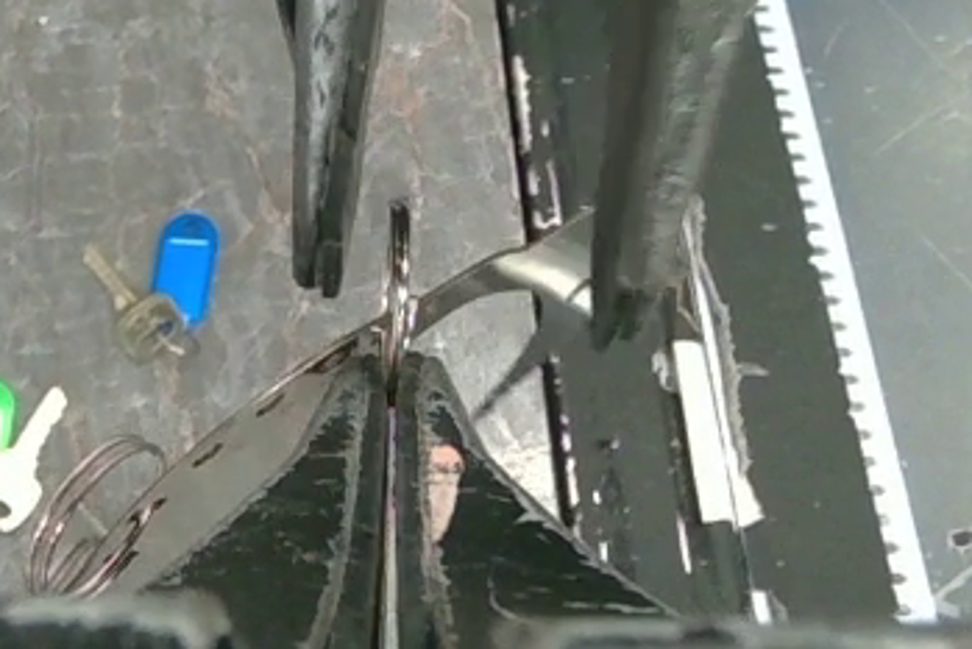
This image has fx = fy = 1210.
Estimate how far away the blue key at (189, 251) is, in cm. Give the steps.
Real size ≈ 3.8 cm
Opposite edges: (176, 305), (199, 213)
Apparent size = sqrt((199 - 176)^2 + (305 - 213)^2) = 95 px
Distance = focal length * real size / apparent size = 1210 * 3.8 / 95 = 48.4 cm
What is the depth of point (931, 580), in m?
0.432
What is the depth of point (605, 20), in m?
0.530
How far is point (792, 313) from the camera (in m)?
0.472
